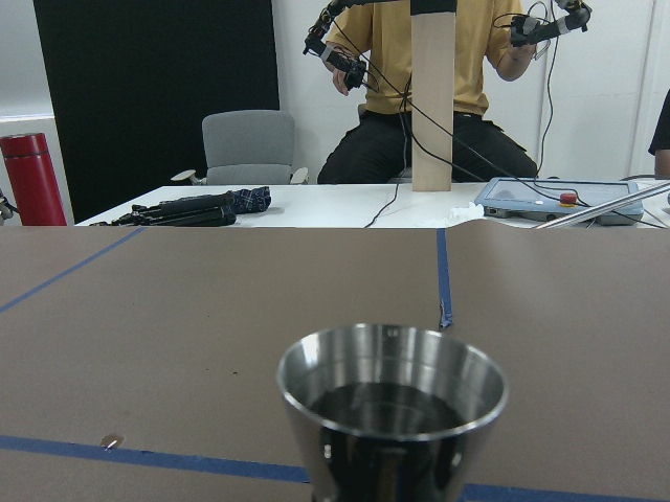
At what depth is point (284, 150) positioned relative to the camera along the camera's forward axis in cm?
228.1

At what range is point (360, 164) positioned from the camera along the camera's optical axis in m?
1.366

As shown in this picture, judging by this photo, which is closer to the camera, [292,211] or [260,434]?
[260,434]

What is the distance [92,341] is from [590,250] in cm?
48.3

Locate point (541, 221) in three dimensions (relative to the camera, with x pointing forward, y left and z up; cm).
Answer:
(93.0, -39.4, 6.2)

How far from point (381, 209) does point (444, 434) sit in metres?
0.878

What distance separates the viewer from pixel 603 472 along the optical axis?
0.789 feet

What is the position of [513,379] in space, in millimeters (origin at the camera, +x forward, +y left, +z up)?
(315, -115, -81)

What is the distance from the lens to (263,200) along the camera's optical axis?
1.082m

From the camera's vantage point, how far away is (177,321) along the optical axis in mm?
416

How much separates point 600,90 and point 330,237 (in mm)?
2140

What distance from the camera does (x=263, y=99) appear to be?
2.314m

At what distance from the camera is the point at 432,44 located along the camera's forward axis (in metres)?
1.074

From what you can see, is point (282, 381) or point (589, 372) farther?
point (589, 372)

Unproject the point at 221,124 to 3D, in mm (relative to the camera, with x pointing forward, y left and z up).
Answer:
(2247, 527, 595)

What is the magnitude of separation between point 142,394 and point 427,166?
37.96 inches

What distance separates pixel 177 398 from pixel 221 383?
0.096ft

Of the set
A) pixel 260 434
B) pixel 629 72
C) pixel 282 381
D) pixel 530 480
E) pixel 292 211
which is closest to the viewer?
pixel 282 381

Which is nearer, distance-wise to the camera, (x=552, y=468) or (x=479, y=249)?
(x=552, y=468)

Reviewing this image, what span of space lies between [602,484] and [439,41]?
3.350 ft

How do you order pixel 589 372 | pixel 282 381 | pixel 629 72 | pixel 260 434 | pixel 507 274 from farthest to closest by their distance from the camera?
pixel 629 72, pixel 507 274, pixel 589 372, pixel 260 434, pixel 282 381

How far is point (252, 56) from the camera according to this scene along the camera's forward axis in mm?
2256

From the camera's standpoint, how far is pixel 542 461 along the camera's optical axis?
25.0 centimetres
